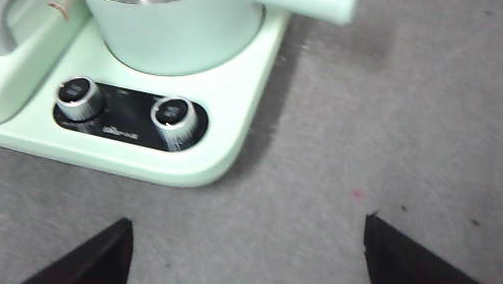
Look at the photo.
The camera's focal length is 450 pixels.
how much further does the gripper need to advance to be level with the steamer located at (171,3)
Looks like 23.6 cm.

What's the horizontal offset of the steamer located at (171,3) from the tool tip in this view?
From here, 5.4 cm to the left.

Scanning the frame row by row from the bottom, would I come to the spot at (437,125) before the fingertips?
No.

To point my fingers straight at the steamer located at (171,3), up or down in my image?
Looks like up.

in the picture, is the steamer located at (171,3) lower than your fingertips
No.

